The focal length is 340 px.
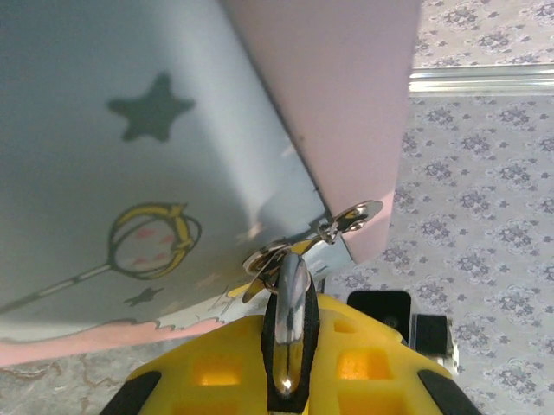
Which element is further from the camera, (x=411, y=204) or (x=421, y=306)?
(x=411, y=204)

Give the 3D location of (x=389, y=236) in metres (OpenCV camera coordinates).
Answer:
(0.204, 0.054, 0.638)

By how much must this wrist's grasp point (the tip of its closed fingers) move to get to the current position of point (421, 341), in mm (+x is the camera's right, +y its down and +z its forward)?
(77, 40, 96)

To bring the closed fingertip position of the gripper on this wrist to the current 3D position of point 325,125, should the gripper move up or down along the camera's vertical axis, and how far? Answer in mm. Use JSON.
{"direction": "up", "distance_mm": 48}

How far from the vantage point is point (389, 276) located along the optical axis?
61.9 centimetres

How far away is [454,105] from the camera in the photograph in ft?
2.214

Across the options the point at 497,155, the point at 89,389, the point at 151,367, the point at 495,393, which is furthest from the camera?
the point at 497,155

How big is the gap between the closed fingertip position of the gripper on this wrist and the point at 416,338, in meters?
0.129

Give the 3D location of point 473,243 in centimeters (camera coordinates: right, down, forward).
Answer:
(34.0, 6.3, 59.8)

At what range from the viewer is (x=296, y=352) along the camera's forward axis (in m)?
0.067

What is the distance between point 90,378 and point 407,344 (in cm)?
16.6

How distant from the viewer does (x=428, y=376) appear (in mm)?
61

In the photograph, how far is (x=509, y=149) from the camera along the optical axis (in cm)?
62.5

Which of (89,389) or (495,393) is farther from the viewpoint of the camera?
(495,393)

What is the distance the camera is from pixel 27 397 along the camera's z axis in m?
0.139

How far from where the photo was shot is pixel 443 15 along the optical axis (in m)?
0.554

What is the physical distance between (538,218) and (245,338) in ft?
2.229

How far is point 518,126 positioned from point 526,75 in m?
0.096

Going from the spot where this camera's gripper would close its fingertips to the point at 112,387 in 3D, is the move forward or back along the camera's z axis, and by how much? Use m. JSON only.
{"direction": "forward", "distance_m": 0.091}

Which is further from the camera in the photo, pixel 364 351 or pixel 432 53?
pixel 432 53

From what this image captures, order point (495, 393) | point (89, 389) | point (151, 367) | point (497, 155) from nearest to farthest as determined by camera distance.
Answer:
point (151, 367)
point (89, 389)
point (495, 393)
point (497, 155)

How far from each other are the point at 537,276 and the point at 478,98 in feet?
1.148

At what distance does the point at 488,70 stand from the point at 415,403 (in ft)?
2.481

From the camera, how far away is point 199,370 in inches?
2.70

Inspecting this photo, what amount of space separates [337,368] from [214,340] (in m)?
0.028

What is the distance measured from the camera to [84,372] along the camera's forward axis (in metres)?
0.165

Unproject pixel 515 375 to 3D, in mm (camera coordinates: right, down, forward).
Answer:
(369, 264, 529)
